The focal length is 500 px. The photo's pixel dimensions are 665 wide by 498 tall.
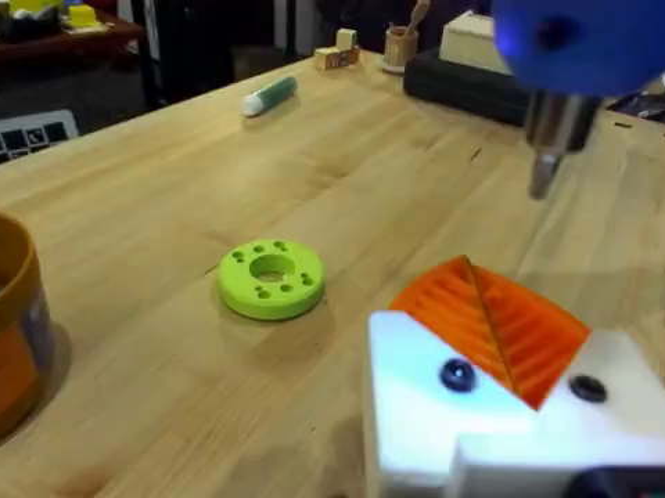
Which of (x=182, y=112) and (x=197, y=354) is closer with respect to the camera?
(x=197, y=354)

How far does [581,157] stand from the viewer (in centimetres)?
69.8

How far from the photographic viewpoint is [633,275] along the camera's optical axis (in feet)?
1.578

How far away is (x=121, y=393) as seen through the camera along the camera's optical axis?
0.338 m

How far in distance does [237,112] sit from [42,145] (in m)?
0.975

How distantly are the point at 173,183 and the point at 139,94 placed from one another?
116.10 inches

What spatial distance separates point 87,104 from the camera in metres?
2.986

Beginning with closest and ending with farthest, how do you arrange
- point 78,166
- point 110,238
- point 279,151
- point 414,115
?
point 110,238 → point 78,166 → point 279,151 → point 414,115

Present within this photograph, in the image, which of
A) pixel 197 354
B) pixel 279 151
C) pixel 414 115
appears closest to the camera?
pixel 197 354

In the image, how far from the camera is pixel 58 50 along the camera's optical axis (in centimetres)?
134.2

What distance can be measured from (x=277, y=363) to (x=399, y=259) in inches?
6.65

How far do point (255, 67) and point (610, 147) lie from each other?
1876 millimetres

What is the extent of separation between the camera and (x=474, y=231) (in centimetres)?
52.7

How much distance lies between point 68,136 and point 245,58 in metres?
1.104

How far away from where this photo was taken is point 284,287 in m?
0.408

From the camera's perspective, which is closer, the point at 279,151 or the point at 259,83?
the point at 279,151

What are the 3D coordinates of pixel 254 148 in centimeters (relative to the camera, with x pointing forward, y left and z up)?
(65.3, 10.0, 12.9)

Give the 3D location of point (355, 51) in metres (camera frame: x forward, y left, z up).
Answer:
(0.983, -0.045, 0.383)

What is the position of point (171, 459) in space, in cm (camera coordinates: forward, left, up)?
(30.2, 9.6, -12.6)

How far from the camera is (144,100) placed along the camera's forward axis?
2.927 metres

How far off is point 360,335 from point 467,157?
14.88 inches

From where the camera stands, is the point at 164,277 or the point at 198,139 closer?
the point at 164,277

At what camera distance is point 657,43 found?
7.1 cm
